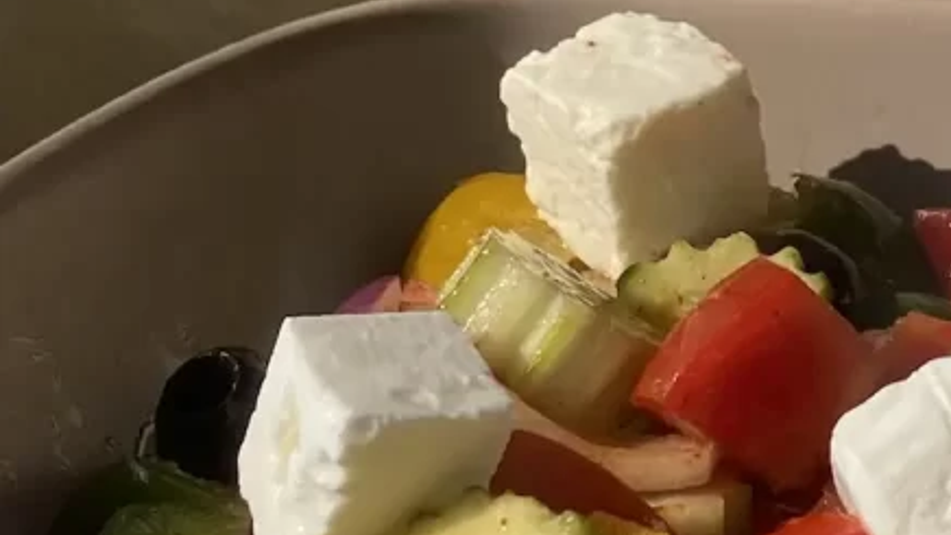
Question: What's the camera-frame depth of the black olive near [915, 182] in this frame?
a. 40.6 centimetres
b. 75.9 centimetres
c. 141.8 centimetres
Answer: a

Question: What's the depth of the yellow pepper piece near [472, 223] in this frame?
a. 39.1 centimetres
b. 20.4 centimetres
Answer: a

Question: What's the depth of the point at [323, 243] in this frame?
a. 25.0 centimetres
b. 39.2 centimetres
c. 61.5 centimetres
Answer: b

